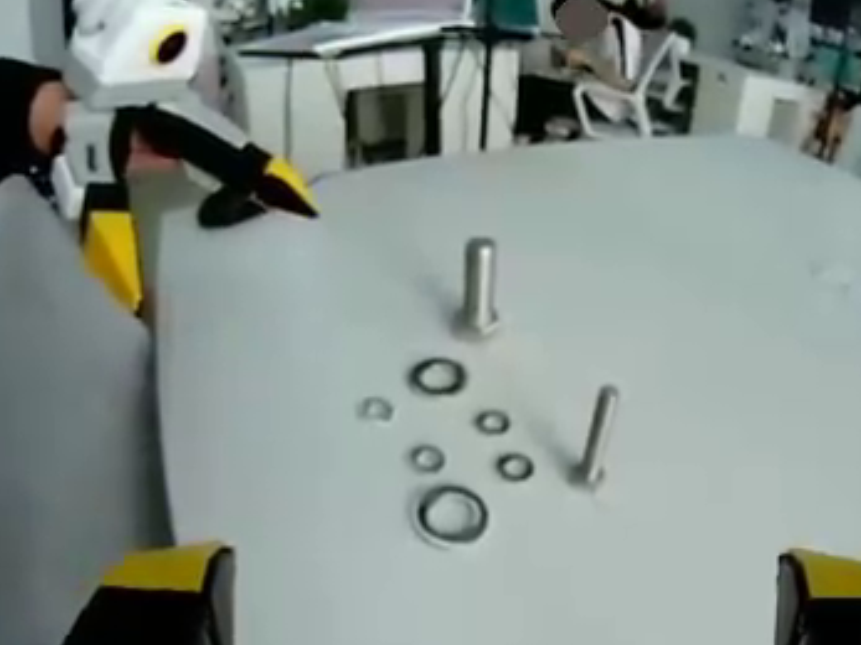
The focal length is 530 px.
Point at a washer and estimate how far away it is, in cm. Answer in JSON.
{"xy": [452, 514], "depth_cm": 23.5}
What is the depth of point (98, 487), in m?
0.21
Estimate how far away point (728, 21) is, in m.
4.05
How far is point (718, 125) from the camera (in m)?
3.10
